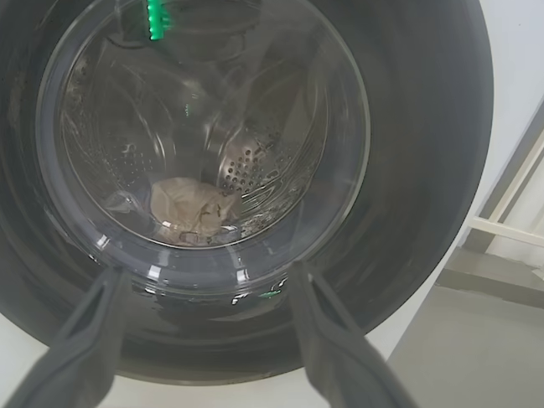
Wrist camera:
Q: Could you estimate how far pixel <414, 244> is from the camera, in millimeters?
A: 383
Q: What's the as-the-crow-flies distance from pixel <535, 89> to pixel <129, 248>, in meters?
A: 0.407
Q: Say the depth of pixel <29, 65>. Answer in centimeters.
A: 29.4
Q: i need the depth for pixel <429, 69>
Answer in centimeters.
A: 32.8
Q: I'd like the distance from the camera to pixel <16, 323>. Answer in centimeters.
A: 35.3
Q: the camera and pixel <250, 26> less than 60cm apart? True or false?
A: true
